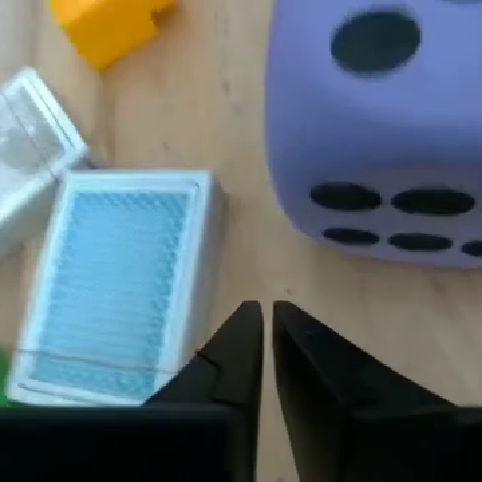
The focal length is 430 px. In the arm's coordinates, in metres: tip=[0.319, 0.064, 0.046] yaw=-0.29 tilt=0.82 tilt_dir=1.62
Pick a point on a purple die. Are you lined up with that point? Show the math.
Purple die: pixel (457, 107)
Going straight down, the gripper lands at: (296, 345)
Offset right in the picture ≈ 0.044 m
Offset up in the picture ≈ 0.026 m
Picture right, in the arm's axes = (cos(yaw), sin(yaw)) = (cos(-0.29), sin(-0.29)) = (0.958, -0.286)
Picture up, in the arm's axes = (-sin(yaw), cos(yaw)) = (0.286, 0.958)
Move = offset right × picture right + offset up × picture up = 0.044 × (0.958, -0.286) + 0.026 × (0.286, 0.958) = (0.050, 0.012) m
Target = tip + move = (0.319, 0.064) + (0.050, 0.012) = (0.369, 0.076) m
Length of the move = √(0.050² + 0.012²) = 0.051 m
Lined up (within 0.02 m)? 0.051 ≥ 0.02, so no
